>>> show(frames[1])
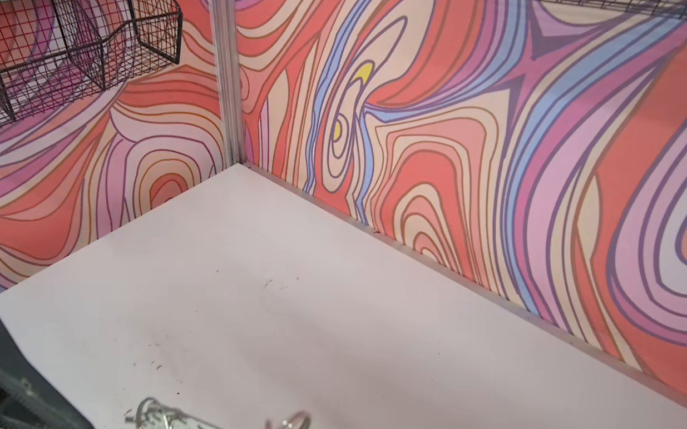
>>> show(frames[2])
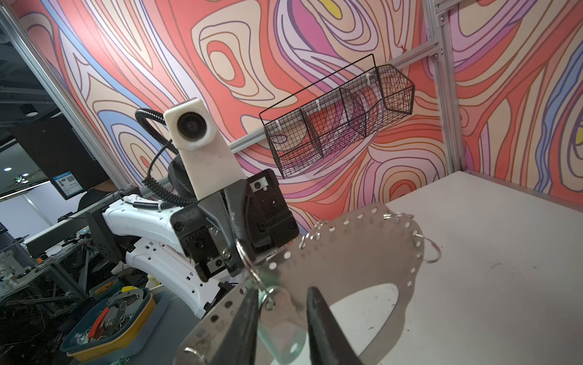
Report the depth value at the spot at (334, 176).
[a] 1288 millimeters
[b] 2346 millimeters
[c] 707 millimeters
[c] 707 millimeters
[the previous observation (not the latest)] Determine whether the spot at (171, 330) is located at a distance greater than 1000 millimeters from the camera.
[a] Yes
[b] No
[b] No
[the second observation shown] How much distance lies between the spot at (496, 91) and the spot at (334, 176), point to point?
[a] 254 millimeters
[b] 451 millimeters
[b] 451 millimeters
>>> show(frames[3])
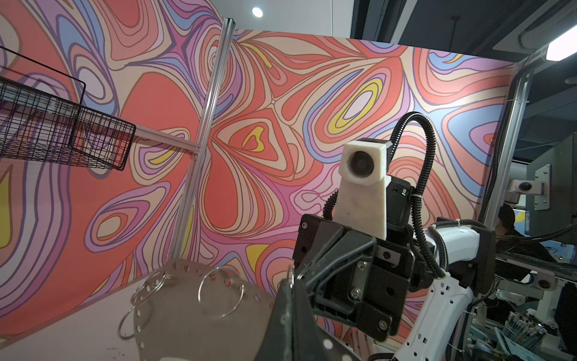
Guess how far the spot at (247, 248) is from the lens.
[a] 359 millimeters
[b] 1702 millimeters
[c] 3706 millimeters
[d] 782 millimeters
[d] 782 millimeters
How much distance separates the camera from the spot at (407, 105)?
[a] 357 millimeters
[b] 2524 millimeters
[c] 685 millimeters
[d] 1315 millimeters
[c] 685 millimeters
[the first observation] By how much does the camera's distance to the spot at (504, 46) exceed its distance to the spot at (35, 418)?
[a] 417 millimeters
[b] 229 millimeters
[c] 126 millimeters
[a] 417 millimeters
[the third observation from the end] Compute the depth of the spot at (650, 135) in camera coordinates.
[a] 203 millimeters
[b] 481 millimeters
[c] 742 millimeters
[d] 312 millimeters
[b] 481 millimeters
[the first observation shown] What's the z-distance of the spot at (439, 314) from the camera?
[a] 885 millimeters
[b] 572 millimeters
[b] 572 millimeters
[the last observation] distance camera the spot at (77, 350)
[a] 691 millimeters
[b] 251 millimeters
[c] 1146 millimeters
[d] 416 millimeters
[d] 416 millimeters
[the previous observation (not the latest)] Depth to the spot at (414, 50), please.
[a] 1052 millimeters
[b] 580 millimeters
[b] 580 millimeters
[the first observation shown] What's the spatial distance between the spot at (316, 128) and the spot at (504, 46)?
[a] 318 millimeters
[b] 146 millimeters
[a] 318 millimeters
